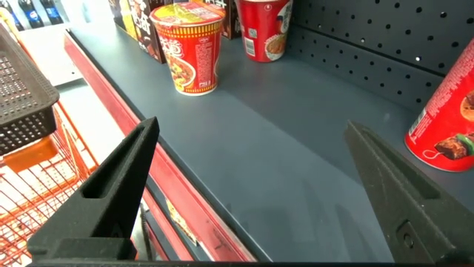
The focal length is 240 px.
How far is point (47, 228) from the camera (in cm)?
6.5
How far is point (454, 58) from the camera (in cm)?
28.4
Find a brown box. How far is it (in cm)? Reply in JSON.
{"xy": [147, 35], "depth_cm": 41.0}
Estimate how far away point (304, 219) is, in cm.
21.3
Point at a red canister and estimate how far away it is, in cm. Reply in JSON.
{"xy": [264, 14], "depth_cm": 36.9}
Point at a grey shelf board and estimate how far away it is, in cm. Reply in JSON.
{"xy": [252, 139], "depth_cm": 27.7}
